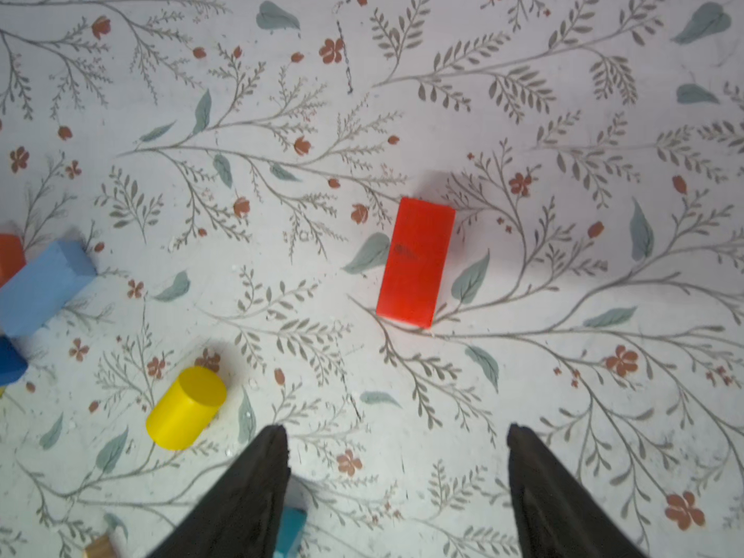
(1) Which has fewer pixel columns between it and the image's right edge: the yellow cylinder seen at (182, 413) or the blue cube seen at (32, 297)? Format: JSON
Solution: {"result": "the yellow cylinder"}
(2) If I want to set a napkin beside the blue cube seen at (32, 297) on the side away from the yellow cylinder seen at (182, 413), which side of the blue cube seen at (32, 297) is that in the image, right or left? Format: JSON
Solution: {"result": "left"}
